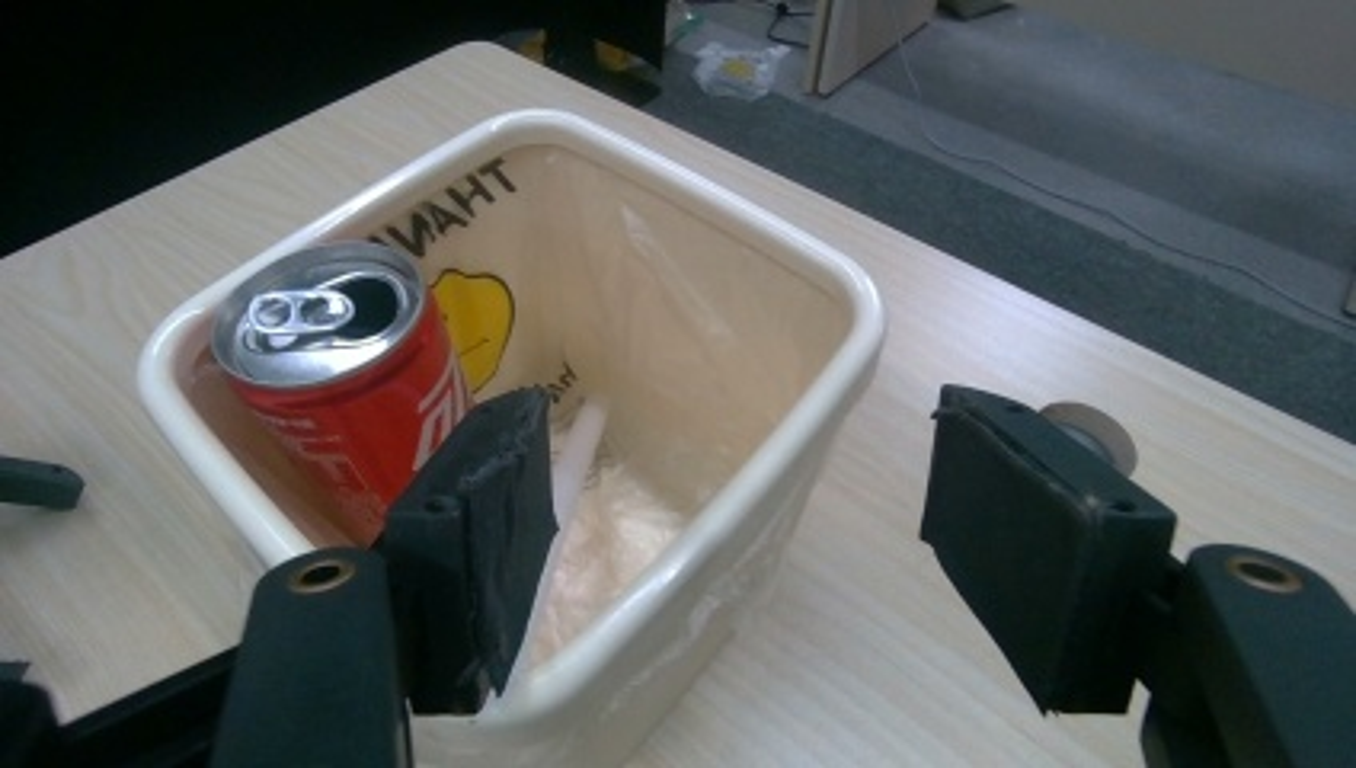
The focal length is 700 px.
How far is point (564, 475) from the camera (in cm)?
31.9
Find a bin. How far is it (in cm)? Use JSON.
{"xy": [801, 417], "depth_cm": 16.7}
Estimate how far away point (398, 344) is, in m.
0.177
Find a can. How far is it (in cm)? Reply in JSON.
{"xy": [343, 392], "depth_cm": 17.2}
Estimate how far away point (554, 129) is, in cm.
24.1
